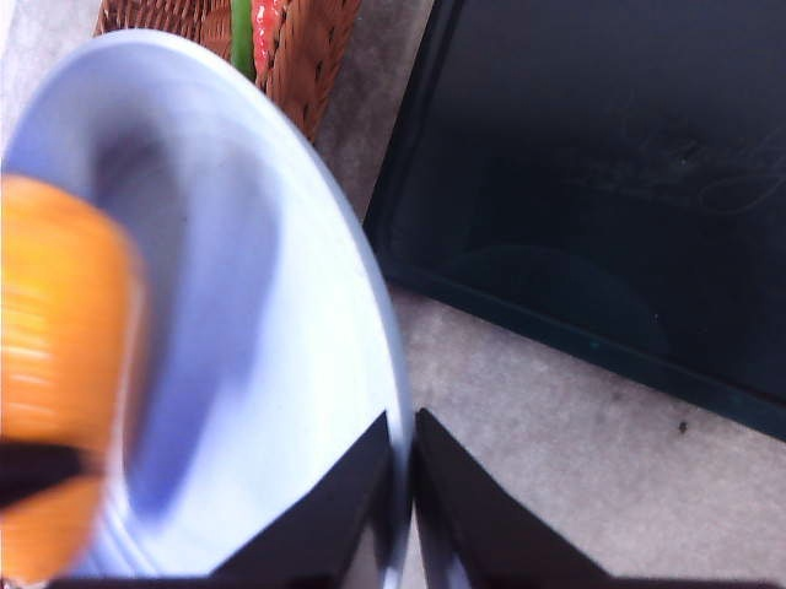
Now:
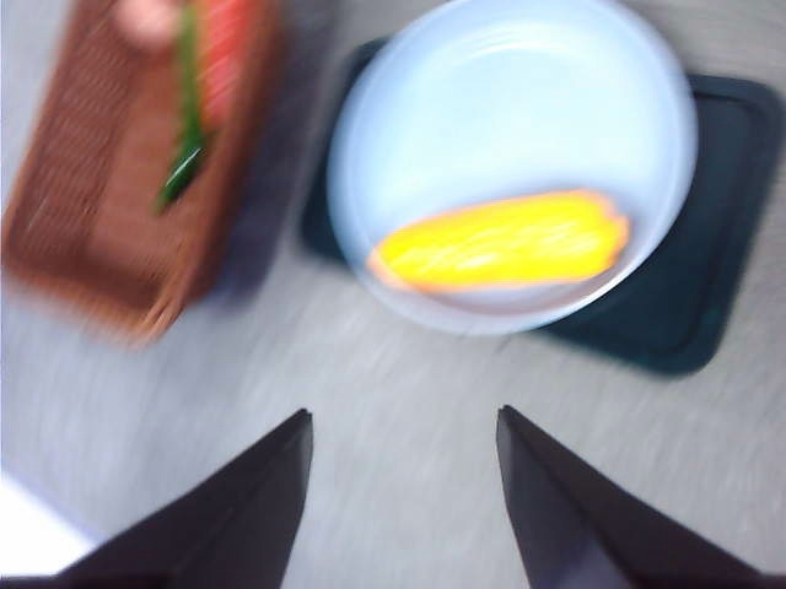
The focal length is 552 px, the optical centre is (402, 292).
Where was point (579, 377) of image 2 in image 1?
out of view
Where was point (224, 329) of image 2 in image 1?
hidden
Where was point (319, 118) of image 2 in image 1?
[402, 79]
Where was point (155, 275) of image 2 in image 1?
hidden
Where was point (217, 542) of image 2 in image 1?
on the gripper
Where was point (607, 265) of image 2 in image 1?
out of view
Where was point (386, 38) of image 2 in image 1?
out of view
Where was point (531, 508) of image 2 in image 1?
on the gripper
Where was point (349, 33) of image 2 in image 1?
out of view
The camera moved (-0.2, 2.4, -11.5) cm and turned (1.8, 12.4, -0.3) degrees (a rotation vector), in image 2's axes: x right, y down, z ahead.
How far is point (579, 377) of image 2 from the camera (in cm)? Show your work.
In image 1: out of view, so can't triangulate
Estimated depth: about 30.5 cm
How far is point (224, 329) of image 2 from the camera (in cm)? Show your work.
In image 1: hidden, so can't triangulate
Estimated depth: about 40.6 cm
